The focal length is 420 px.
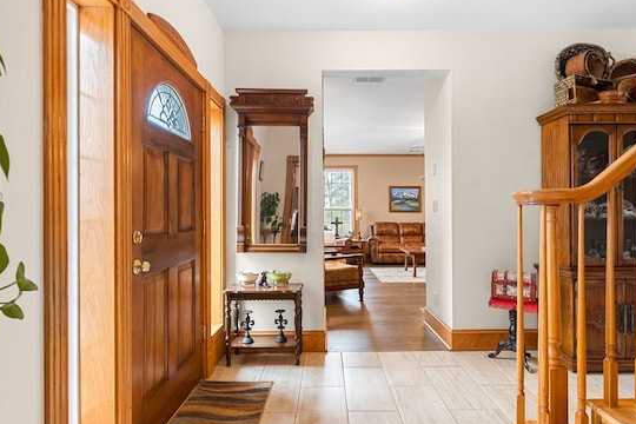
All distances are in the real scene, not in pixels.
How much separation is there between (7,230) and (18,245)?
2.3 inches

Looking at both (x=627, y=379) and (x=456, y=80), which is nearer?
(x=627, y=379)

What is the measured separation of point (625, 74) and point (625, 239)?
1.31 metres

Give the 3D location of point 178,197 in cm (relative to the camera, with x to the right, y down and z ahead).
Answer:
(-81, -8, 246)

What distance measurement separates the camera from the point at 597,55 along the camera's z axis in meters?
3.22

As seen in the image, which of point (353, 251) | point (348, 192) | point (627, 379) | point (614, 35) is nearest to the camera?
point (627, 379)

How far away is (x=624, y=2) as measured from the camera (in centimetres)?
302

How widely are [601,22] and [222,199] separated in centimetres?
336

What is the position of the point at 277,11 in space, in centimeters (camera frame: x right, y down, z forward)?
(-30, -149, 315)

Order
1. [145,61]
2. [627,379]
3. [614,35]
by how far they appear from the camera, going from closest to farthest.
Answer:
[145,61], [627,379], [614,35]

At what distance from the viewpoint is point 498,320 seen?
11.3 feet

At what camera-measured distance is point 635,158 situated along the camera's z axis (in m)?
1.48

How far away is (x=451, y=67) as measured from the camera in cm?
349

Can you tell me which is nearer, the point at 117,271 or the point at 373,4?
the point at 117,271

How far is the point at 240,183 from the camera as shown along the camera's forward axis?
136 inches

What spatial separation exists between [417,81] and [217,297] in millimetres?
3283

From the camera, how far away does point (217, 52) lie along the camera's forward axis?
332 centimetres

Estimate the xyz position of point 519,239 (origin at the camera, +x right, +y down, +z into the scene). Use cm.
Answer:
(80, 11, 164)

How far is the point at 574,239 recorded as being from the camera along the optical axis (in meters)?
2.95

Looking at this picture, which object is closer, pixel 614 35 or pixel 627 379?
pixel 627 379

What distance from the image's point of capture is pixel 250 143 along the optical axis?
3.45 meters

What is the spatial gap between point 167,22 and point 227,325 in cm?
205

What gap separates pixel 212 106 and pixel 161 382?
2.00 meters
